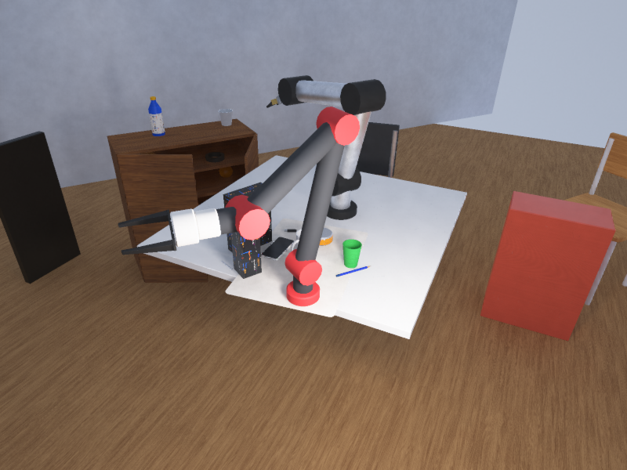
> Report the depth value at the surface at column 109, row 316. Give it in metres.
2.42
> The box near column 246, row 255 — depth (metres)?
1.44
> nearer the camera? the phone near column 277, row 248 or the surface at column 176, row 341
phone near column 277, row 248
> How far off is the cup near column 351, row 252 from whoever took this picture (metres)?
1.50
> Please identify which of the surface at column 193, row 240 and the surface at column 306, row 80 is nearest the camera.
surface at column 193, row 240
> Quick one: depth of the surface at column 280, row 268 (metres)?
1.53
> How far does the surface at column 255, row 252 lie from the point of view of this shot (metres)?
1.45
